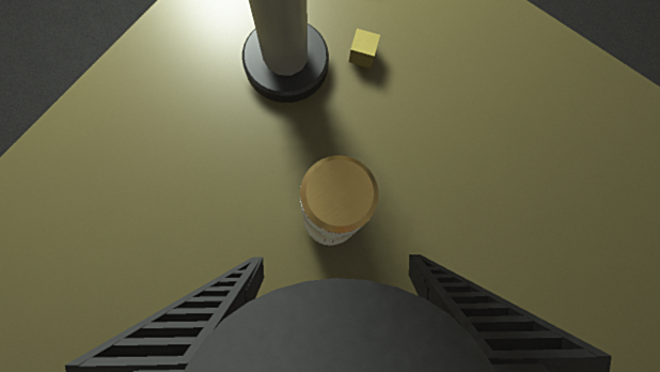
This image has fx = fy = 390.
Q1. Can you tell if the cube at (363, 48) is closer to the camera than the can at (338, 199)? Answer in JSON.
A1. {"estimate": false}

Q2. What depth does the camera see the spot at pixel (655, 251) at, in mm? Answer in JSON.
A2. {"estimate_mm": 397}

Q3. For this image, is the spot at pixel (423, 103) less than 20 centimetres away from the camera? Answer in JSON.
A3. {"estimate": false}

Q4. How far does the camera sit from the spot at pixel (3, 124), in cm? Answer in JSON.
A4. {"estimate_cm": 108.3}

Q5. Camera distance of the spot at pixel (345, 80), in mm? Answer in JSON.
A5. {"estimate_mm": 421}

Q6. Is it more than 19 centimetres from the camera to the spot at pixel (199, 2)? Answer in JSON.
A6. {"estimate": true}

